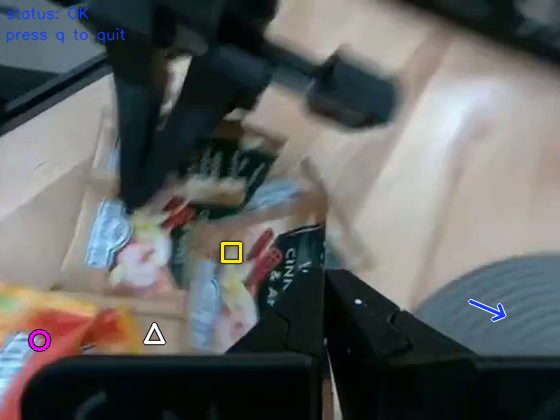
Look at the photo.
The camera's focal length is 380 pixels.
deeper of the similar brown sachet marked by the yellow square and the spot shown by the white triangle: the similar brown sachet marked by the yellow square
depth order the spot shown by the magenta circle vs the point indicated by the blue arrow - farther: the point indicated by the blue arrow
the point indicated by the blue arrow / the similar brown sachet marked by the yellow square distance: 0.139 m
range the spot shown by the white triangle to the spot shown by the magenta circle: 0.040 m
